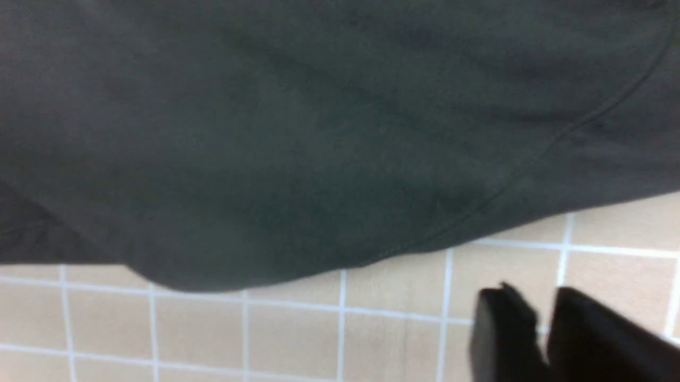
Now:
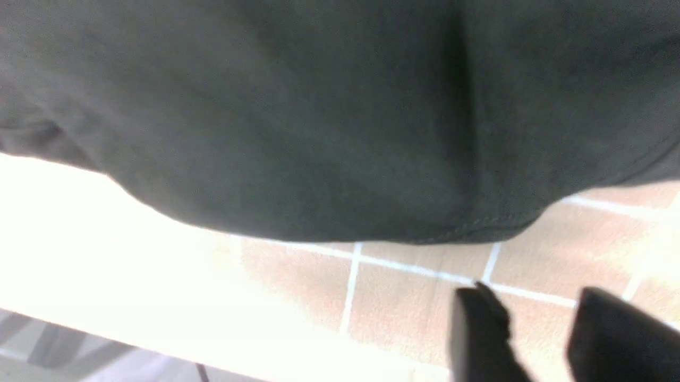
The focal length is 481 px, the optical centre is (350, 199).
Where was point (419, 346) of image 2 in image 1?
out of view
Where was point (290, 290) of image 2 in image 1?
out of view
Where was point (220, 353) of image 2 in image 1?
out of view
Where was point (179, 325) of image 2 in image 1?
out of view
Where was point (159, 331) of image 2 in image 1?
out of view
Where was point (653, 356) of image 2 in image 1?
on the gripper
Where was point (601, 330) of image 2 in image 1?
on the gripper
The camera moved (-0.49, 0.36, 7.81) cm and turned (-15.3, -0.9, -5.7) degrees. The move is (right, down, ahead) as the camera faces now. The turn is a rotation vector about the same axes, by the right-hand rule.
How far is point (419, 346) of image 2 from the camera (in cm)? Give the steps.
Same point in image 1: out of view, so can't triangulate
Estimated depth ≈ 19.1 cm
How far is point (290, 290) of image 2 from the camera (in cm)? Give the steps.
Same point in image 1: out of view, so can't triangulate
Estimated depth ≈ 19.1 cm
